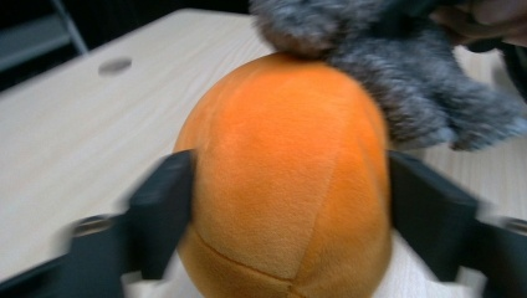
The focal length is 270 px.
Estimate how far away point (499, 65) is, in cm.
32.7
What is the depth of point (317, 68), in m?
0.106
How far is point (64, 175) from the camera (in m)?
0.250
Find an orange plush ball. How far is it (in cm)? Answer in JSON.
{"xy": [282, 180], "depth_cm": 7.3}
